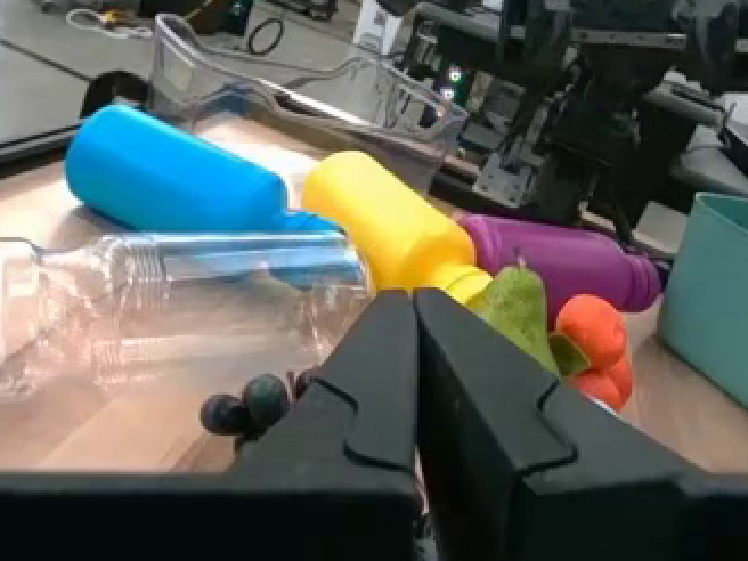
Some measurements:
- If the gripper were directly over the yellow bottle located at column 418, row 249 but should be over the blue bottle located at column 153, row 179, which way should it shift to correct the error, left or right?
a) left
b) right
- a) left
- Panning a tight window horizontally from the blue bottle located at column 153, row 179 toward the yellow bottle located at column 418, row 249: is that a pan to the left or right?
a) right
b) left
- a) right
